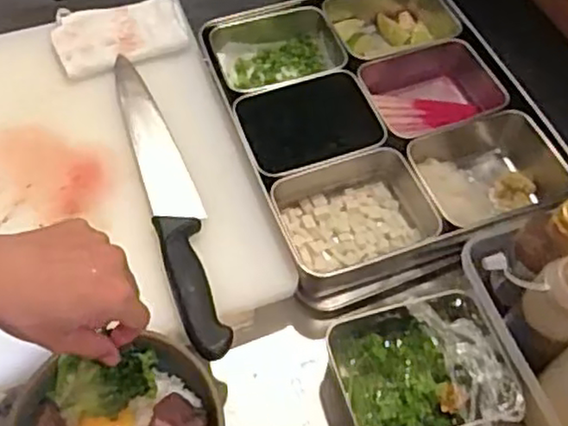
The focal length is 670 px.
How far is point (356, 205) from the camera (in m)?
0.613
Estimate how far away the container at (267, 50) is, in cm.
76.0
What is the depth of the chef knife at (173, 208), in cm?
63.1
